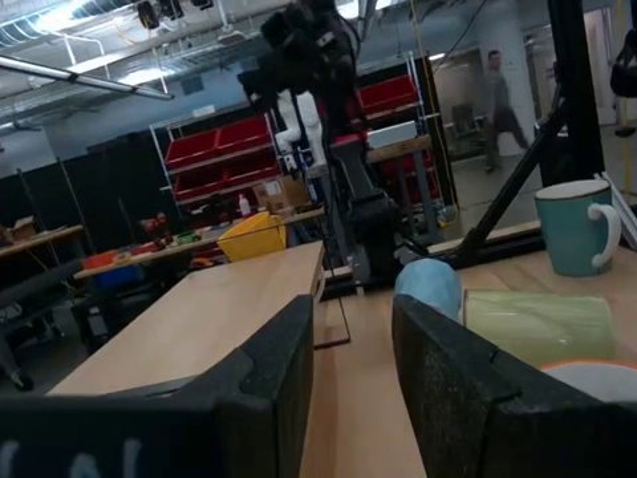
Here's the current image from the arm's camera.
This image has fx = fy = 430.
> is the camera less than 8 metres away from point x=154, y=237
(A) No (B) Yes
B
> is the camera less than 0.43 metres away from point x=491, y=227
(A) Yes (B) No
B
> is the camera less than 10 metres away from point x=8, y=133
(A) No (B) Yes
B
> is the camera less than 5 metres away from point x=63, y=348
(A) Yes (B) No
A
> is the camera less than 2 metres away from point x=536, y=81
(A) No (B) Yes
A
